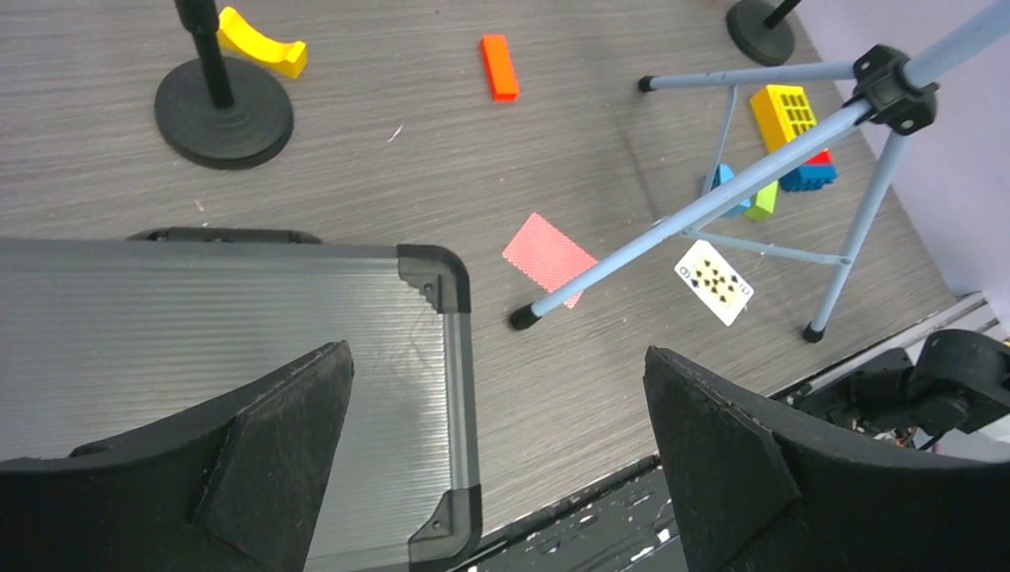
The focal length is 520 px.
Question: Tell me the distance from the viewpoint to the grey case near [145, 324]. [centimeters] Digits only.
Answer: 28.8

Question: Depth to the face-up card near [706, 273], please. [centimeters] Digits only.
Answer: 57.6

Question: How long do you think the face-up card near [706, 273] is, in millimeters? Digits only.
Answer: 89

